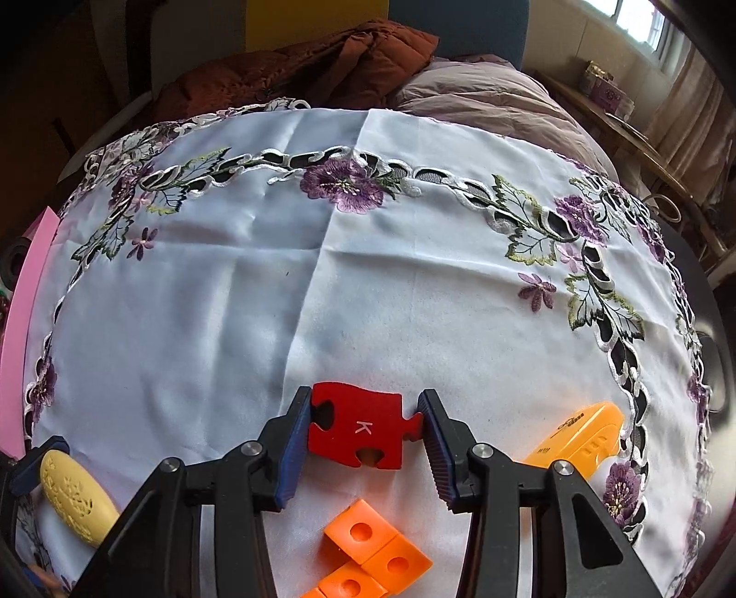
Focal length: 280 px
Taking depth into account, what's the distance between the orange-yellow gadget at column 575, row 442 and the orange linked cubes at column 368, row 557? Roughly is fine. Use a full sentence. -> The 3D distance between the orange-yellow gadget at column 575, row 442 and the orange linked cubes at column 368, row 557 comes to 10 centimeters.
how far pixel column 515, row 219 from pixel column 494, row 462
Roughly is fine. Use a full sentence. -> A straight line from pixel column 515, row 219 to pixel column 494, row 462 would be 18 centimeters long.
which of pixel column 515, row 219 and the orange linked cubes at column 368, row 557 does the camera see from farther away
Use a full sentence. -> From the camera's viewpoint, the farther of pixel column 515, row 219 and the orange linked cubes at column 368, row 557 is pixel column 515, row 219.
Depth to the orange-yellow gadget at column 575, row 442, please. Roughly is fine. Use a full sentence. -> The orange-yellow gadget at column 575, row 442 is at a depth of 9 centimeters.
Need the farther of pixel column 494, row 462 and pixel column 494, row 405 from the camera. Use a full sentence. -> Given pixel column 494, row 462 and pixel column 494, row 405, the farther one from the lens is pixel column 494, row 405.
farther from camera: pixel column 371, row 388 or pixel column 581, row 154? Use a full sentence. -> As for pixel column 371, row 388 and pixel column 581, row 154, the farther away is pixel column 581, row 154.
